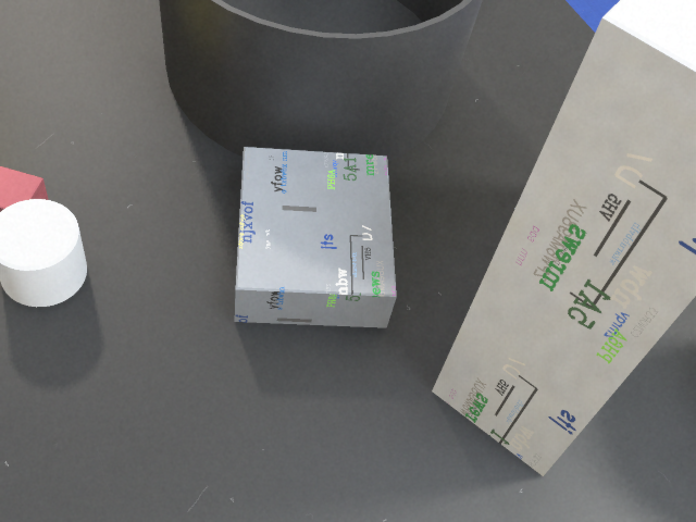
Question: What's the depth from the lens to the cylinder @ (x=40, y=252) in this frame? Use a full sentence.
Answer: Judging by eye, the cylinder @ (x=40, y=252) is 37.5 cm from the camera.

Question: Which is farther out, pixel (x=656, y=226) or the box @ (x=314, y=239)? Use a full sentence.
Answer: Between pixel (x=656, y=226) and the box @ (x=314, y=239), the greater distance from the camera belongs to the box @ (x=314, y=239).

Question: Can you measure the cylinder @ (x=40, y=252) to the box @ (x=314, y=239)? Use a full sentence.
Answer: The estimated distance from the box @ (x=314, y=239) to the cylinder @ (x=40, y=252) is 12.0 cm.

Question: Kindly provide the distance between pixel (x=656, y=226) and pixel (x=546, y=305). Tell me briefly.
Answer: Straight-line distance, pixel (x=656, y=226) to pixel (x=546, y=305): 6.3 cm.

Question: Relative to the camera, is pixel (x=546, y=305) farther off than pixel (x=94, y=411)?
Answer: nope

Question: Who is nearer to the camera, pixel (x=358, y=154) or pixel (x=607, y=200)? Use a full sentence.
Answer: Weighing pixel (x=358, y=154) against pixel (x=607, y=200) for camera distance, the nearer is pixel (x=607, y=200).

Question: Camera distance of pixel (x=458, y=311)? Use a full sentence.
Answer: From the viewpoint of this photo, pixel (x=458, y=311) is 42.3 cm away.

